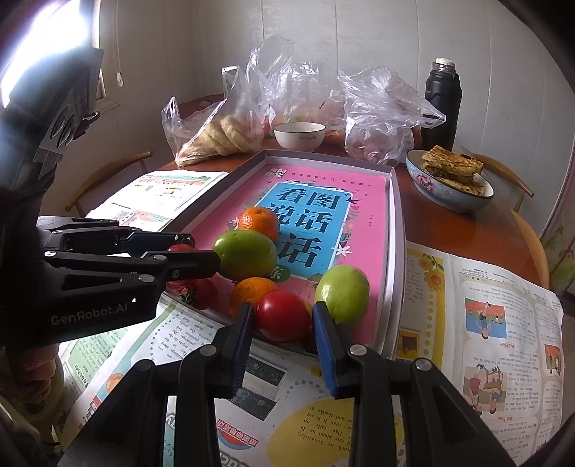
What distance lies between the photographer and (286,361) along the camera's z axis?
14.7 cm

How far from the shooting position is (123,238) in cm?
12.6

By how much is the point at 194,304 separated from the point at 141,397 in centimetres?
10.2

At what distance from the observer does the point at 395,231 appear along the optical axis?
211 mm

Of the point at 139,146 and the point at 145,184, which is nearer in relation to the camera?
the point at 145,184

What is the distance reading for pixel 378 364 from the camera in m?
0.07

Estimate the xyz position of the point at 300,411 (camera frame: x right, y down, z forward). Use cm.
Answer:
(1.0, 10.7, 11.9)

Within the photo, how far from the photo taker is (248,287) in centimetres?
14.8

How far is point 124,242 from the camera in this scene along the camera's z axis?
12.4 centimetres

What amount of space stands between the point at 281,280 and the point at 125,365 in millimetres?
165

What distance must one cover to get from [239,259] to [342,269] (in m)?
0.08

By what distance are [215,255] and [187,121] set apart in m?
0.41

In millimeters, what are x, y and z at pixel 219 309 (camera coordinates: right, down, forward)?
(-54, 48, 171)

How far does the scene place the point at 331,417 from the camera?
0.11m

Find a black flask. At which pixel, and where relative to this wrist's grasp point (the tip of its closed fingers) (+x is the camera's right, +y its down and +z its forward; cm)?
[442,104], offset (38.2, -39.3, 21.4)

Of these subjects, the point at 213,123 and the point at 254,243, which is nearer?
the point at 254,243

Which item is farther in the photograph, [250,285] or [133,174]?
[133,174]

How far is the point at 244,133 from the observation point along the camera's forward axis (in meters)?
0.43
